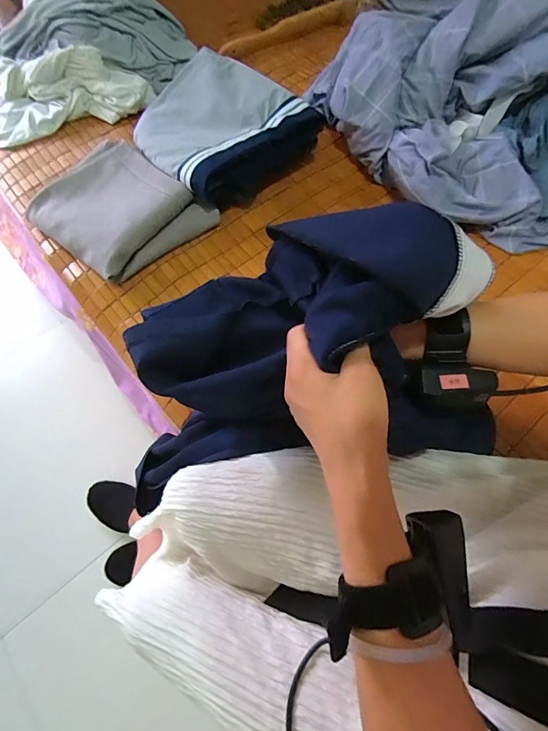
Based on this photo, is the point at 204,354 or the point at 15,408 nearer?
the point at 204,354

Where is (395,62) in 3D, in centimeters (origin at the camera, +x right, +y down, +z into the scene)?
(19.1, -47.8, 60.7)

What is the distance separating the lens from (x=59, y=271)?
24.51 inches

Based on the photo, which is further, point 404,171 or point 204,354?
point 404,171

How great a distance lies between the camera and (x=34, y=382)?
112.8 centimetres

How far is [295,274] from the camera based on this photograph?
30.1 centimetres

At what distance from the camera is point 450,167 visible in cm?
60.7

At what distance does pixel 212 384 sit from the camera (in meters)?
0.343

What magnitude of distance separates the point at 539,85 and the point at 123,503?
1088 millimetres

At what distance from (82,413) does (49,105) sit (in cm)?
80.8

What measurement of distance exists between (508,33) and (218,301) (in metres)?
0.657

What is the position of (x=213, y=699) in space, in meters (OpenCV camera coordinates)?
(-0.055, 0.302, 0.349)

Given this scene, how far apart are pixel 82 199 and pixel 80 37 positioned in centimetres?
38.4

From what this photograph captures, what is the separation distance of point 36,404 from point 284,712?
1.083 metres

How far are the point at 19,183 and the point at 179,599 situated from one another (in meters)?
0.720

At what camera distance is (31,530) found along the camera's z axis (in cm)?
101.3

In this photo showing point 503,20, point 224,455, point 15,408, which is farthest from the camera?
point 15,408

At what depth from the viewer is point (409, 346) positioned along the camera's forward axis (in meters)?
0.344

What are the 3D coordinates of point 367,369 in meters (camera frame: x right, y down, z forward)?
(0.058, 0.003, 0.238)

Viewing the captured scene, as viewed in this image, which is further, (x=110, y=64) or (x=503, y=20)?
(x=110, y=64)

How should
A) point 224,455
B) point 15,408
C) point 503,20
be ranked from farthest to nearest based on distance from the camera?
point 15,408 → point 503,20 → point 224,455

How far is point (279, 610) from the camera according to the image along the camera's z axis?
40.0 centimetres

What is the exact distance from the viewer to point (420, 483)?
36.9 cm
